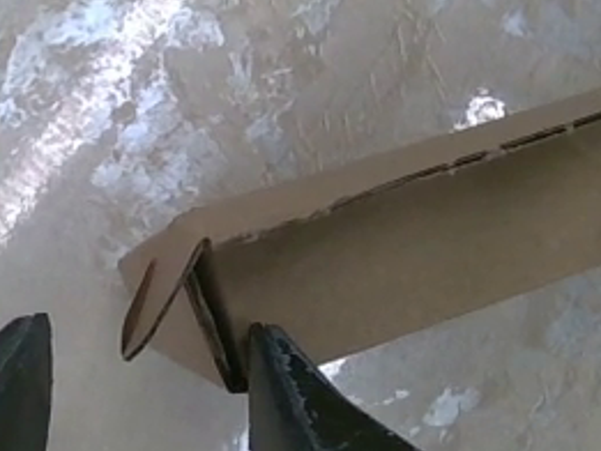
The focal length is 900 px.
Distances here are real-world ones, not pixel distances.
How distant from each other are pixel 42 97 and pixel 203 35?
5.7 centimetres

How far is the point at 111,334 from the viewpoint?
277 mm

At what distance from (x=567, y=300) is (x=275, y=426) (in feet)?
0.746

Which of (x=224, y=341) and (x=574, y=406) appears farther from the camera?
(x=574, y=406)

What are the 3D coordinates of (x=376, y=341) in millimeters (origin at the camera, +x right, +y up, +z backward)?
(13, -20, -159)

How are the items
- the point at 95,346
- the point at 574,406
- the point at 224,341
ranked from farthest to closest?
1. the point at 574,406
2. the point at 95,346
3. the point at 224,341

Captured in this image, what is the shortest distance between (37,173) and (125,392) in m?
0.074

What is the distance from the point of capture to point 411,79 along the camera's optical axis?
30.8 centimetres

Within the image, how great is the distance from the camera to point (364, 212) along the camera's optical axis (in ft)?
0.509

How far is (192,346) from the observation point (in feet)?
0.530

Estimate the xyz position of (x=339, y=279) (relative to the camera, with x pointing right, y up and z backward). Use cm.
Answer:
(0.6, -0.9, -15.6)

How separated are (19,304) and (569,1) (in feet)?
0.708

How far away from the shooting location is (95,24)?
0.931 feet

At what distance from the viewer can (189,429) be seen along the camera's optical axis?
28.1 cm

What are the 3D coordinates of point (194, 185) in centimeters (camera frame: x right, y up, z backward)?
(-3.4, 1.3, -28.7)

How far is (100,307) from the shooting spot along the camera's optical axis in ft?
0.908

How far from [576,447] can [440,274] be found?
176 millimetres

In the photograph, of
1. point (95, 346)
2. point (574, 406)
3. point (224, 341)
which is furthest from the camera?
point (574, 406)

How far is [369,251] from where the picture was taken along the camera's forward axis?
15.7 cm

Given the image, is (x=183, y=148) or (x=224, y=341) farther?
(x=183, y=148)

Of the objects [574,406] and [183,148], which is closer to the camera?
[183,148]

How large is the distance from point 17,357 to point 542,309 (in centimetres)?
22.8

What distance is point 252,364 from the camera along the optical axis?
0.133m
